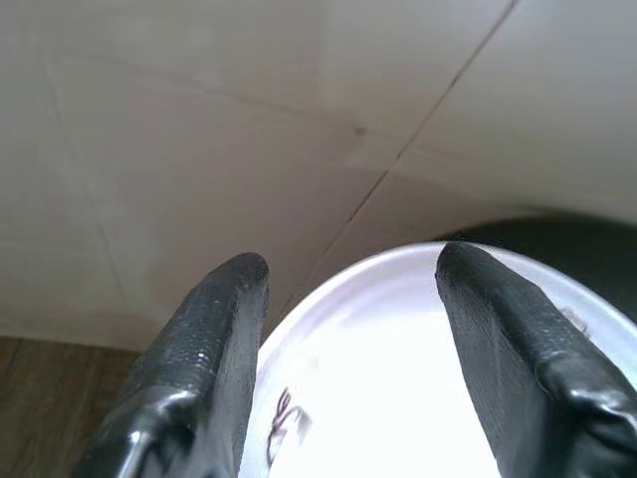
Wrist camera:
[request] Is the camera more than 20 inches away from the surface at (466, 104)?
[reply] No
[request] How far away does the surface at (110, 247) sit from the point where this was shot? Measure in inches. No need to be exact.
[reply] 13 inches
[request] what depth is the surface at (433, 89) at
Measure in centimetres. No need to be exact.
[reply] 18 centimetres
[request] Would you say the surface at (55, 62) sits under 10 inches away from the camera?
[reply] Yes
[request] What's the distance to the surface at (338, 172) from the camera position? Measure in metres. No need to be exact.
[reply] 0.23 metres
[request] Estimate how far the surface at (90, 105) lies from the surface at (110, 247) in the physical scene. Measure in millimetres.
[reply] 173 millimetres
